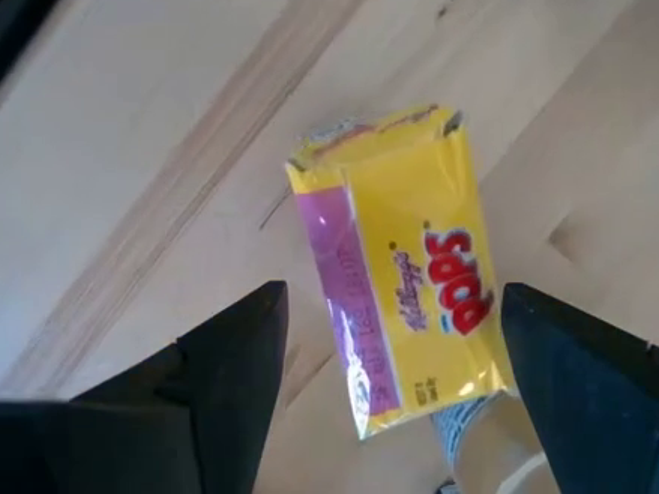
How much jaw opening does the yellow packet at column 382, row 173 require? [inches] approx. 1.5 inches
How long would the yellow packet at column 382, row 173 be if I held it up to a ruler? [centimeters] approx. 7.0 centimeters
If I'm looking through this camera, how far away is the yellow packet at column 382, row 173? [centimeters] approx. 10.4 centimeters
